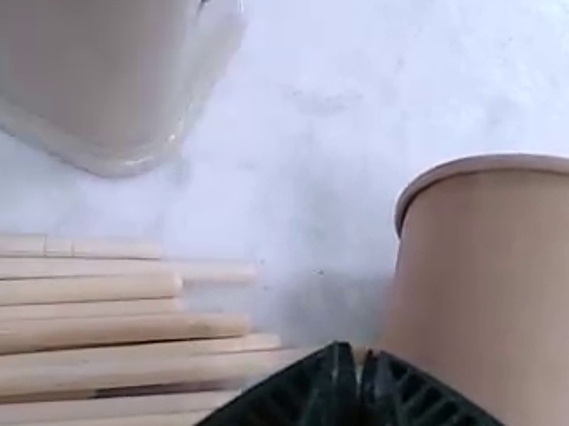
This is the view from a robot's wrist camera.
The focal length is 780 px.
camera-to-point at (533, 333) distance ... 13.6 cm.
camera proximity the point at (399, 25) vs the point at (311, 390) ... The point at (311, 390).
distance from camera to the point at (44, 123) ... 20.0 cm.
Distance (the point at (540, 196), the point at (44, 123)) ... 12.1 cm.
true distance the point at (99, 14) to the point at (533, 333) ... 10.1 cm.
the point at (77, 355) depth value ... 17.2 cm.
